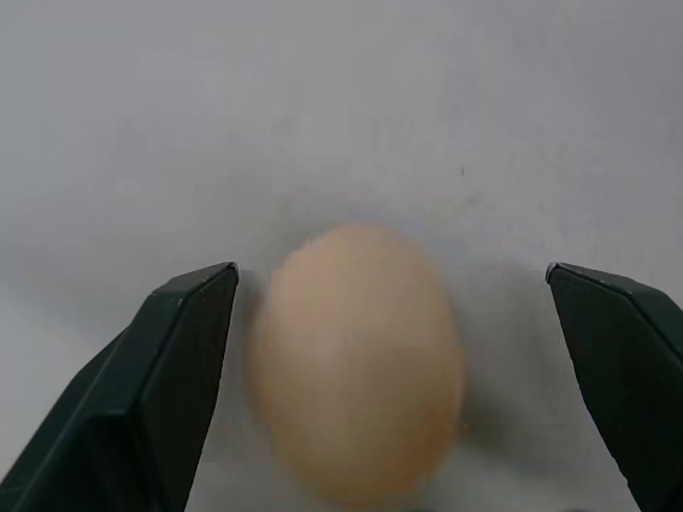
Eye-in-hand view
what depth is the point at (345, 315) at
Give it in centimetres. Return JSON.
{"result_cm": 8.1}
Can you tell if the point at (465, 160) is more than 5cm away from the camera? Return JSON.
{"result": true}
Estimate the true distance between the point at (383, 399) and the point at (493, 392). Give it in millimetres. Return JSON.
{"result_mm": 31}
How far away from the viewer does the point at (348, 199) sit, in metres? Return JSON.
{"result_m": 0.115}
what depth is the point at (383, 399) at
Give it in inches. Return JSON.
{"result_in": 3.0}
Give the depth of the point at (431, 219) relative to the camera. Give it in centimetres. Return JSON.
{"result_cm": 11.4}
